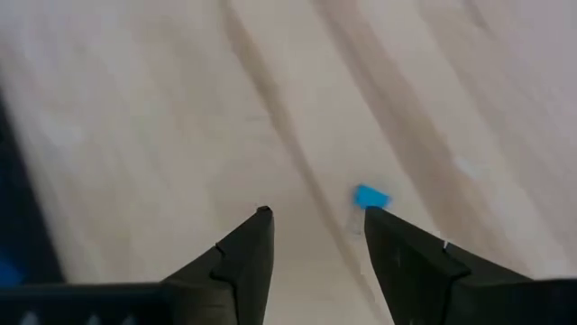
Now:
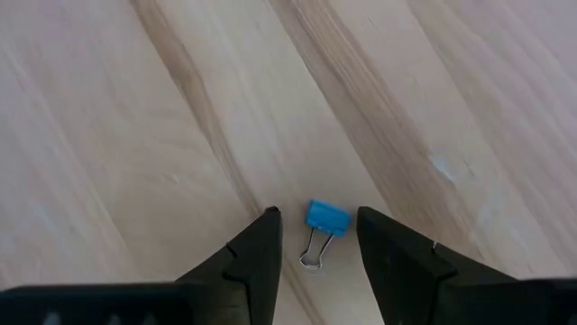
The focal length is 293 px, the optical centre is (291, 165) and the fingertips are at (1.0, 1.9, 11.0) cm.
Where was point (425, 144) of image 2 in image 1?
[446, 147]
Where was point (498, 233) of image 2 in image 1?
[506, 218]
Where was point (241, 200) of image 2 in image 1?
[305, 183]
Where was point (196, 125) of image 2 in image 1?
[274, 128]
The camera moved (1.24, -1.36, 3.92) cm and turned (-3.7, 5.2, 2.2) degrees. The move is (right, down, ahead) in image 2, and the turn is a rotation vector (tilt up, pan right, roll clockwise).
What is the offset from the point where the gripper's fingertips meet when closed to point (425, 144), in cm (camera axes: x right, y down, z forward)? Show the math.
In image 1: (446, 147)
Lens distortion: small
Corrected for the turn = (446, 147) rotated by (3.7, -5.2, -2.2) degrees = (413, 124)
Shift in y = 124 - 144 = -20 px
Pixels from centre = 124 - 165 = -41 px
Depth = (focal length × move down - pixels from centre × move ahead) / shift = (293 × (-1.36) - (-41) × 3.92) / (-20) = (-398.48 - (-160.72)) / (-20) = -237.76 / (-20) = 11.9 cm
Right of the camera = (x - centre x) × depth / focal length = (425 - 291) × 11.9 / 293 = 5.4 cm
Down from the camera = (y - centre y) × depth / focal length = (144 - 165) × 11.9 / 293 = -0.9 cm
From the fingertips = (right, down, depth) - fingertips = (5.4, -0.9, 11.9) - (1.0, 1.9, 11.0) = (4.4, -2.8, 0.9) cm
Is that point where the fingertips would close? no
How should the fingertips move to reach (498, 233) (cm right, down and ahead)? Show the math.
In image 1: (506, 218)
Lens distortion: small
Corrected for the turn = (506, 218) rotated by (3.7, -5.2, -2.2) degrees = (467, 189)
Shift in y = 189 - 233 = -44 px
Pixels from centre = 189 - 165 = 24 px
Depth = (focal length × move down - pixels from centre × move ahead) / shift = (293 × (-1.36) - 24 × 3.92) / (-44) = (-398.48 - 94.08) / (-44) = -492.56 / (-44) = 11.2 cm
Right of the camera = (x - centre x) × depth / focal length = (498 - 291) × 11.2 / 293 = 7.9 cm
Down from the camera = (y - centre y) × depth / focal length = (233 - 165) × 11.2 / 293 = 2.6 cm
From the fingertips = (right, down, depth) - fingertips = (7.9, 2.6, 11.2) - (1.0, 1.9, 11.0) = (6.9, 0.7, 0.2) cm
Is that point where the fingertips would close? no
